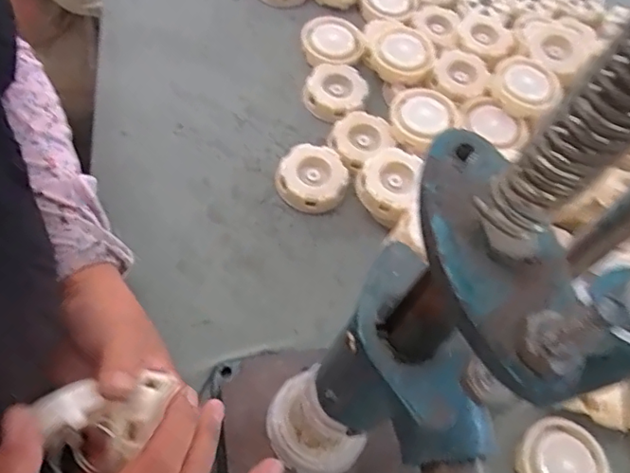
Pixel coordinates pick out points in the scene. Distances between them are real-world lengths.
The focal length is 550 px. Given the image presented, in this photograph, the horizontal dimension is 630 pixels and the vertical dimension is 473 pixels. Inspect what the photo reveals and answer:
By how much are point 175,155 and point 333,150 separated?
14.4 cm

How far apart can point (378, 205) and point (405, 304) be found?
0.936 feet

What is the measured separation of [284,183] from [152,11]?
0.863 ft

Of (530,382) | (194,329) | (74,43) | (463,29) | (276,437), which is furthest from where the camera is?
(74,43)

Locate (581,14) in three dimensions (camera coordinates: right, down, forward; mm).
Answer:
(303, -253, 632)

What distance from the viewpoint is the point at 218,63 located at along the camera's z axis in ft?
1.820

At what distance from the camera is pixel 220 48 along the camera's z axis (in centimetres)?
56.7

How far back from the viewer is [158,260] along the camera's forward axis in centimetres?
44.4

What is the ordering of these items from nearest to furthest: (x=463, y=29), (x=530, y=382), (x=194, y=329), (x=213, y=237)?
(x=530, y=382) < (x=194, y=329) < (x=213, y=237) < (x=463, y=29)

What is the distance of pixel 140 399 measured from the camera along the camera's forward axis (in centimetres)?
31.1

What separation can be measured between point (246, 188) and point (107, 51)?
20.9cm

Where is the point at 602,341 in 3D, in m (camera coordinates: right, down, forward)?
(0.114, 0.042, 0.224)

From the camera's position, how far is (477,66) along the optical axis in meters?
0.541

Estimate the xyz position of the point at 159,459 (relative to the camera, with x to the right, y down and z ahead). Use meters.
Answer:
(-0.076, 0.109, 0.272)

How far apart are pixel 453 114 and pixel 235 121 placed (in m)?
0.206

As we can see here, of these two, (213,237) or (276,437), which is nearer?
(276,437)

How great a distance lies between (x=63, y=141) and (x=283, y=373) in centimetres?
24.1

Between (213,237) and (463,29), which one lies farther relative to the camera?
(463,29)

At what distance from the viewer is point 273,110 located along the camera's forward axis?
1.745 feet

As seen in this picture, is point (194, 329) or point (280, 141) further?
point (280, 141)

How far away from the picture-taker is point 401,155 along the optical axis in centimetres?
48.3

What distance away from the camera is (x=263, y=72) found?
0.561 metres

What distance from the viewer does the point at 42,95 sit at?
419 mm
